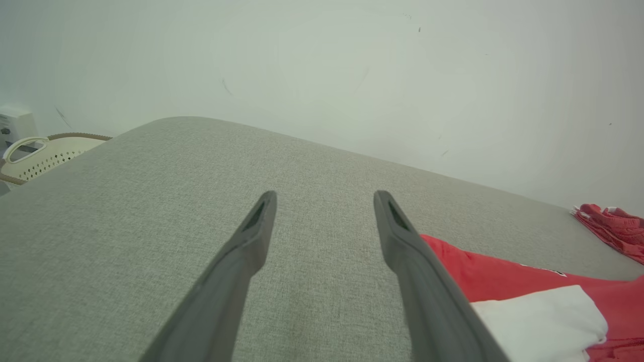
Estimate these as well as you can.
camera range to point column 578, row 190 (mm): 641
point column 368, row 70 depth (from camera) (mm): 529
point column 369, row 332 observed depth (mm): 172
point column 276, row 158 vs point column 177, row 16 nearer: point column 276, row 158
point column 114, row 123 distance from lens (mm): 600
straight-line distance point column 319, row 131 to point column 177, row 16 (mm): 384
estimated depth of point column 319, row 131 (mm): 595
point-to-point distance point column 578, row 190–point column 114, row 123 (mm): 1245
